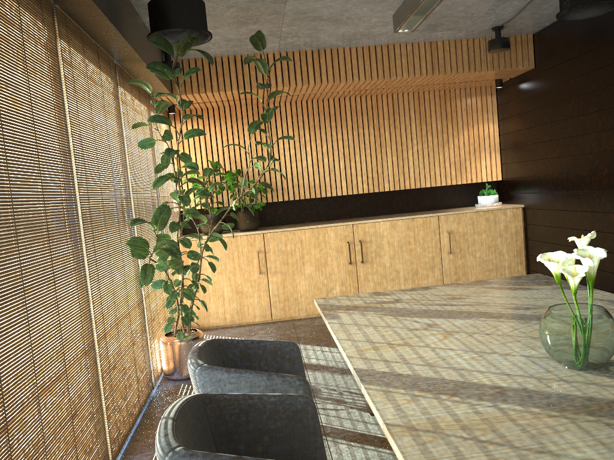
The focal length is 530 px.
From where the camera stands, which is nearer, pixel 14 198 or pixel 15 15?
pixel 14 198

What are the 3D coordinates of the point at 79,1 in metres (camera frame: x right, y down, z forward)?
(-1.42, -1.43, 3.33)

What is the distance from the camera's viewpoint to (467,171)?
8069mm

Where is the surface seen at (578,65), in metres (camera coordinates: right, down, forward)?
(3.06, -1.85, 5.99)

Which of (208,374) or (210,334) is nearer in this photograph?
(208,374)

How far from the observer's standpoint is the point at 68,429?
9.46ft

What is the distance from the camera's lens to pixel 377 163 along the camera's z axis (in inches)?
313

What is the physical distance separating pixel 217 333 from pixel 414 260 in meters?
2.88

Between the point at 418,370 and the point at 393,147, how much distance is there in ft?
19.6

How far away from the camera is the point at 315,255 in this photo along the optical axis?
24.0 ft

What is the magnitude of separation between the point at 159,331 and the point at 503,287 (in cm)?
345

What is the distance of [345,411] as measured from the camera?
4.18 metres

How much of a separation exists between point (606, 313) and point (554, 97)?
5168 mm

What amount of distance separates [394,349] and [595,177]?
4424 mm

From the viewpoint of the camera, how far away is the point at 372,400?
80.7 inches

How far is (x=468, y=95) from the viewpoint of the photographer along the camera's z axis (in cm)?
799

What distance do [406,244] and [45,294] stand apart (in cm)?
541

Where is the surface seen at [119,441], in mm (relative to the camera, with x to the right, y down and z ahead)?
(-1331, 1501, 3765)

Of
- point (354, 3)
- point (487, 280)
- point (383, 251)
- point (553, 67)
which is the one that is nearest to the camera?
point (487, 280)

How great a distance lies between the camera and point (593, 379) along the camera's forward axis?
6.73 feet

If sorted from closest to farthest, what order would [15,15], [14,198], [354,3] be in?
1. [14,198]
2. [15,15]
3. [354,3]

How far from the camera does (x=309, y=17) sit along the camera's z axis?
211 inches

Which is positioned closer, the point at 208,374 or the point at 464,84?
the point at 208,374
